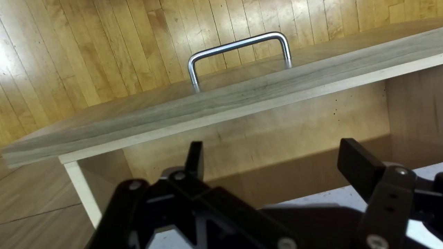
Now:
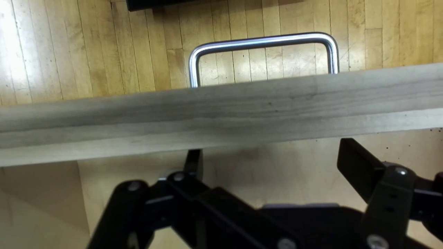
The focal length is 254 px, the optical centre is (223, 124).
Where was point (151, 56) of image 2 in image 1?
[133, 22]
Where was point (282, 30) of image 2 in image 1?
out of view
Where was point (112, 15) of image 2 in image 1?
out of view
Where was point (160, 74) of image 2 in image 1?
[146, 38]
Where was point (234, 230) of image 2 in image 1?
on the gripper
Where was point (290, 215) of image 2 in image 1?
on the gripper
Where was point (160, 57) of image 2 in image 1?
[143, 21]
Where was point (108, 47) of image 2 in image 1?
[91, 20]
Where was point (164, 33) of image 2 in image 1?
out of view
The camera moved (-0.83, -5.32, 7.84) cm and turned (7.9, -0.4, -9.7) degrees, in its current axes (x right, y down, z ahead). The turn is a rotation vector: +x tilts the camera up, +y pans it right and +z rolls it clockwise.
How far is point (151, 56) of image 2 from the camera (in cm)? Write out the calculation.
Match in image 1: (133, 22)
Lens distortion: small
With the camera's turn undone = (133, 22) rotated by (-7.9, 0.4, 9.7) degrees = (154, 48)
Parallax in y = 48 − 56 = -8 px, too small to triangulate
Depth by eye ≈ 89.5 cm
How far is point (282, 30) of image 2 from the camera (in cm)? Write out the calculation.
Match in image 1: out of view, so can't triangulate
Depth by eye ≈ 88.1 cm
